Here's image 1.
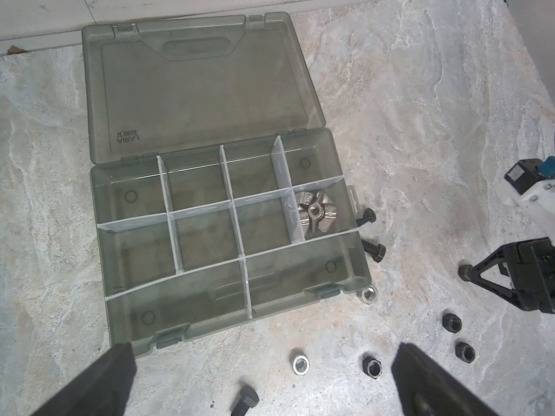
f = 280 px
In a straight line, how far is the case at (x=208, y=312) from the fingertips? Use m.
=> 0.276 m in a straight line.
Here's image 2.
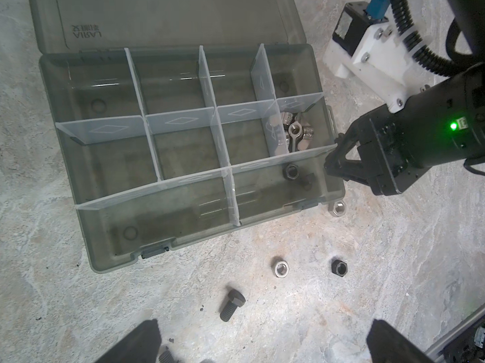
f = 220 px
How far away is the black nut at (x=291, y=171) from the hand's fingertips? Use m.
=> 0.255 m from the fingertips.
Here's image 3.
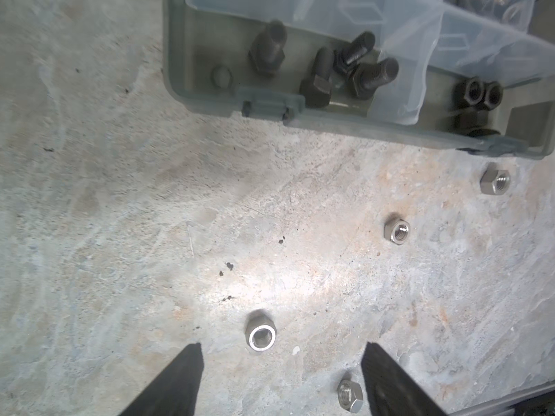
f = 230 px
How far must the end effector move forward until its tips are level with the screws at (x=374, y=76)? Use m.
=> The screws at (x=374, y=76): 0.131 m.
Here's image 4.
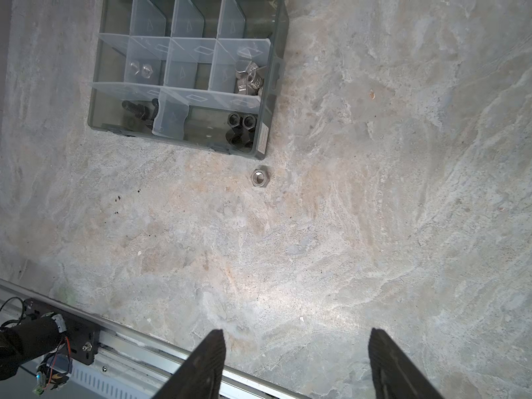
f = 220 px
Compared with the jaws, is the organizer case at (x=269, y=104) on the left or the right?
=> The answer is left.
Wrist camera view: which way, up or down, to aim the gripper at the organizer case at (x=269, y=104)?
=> Camera frame says up.
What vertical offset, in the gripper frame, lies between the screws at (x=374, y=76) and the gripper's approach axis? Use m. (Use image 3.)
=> Roughly 0.099 m up.
